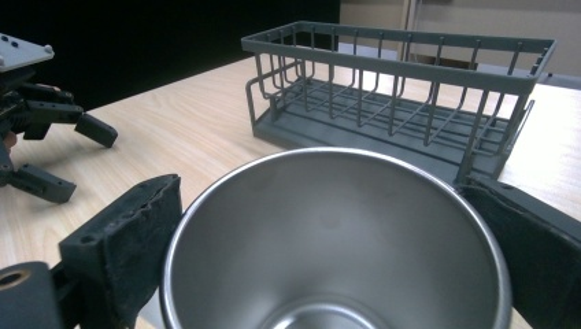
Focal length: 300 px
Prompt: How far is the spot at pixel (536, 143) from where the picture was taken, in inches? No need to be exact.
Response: Around 11 inches.

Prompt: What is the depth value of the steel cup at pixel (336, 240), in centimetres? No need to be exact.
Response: Its depth is about 10 centimetres.

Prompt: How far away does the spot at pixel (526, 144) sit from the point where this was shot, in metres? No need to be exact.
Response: I'd say 0.29 metres.

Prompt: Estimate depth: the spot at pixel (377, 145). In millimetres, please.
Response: About 245 millimetres.

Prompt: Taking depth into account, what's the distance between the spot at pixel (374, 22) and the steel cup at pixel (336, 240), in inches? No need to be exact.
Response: Somewhere around 73 inches.

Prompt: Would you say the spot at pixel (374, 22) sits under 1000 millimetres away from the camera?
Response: No

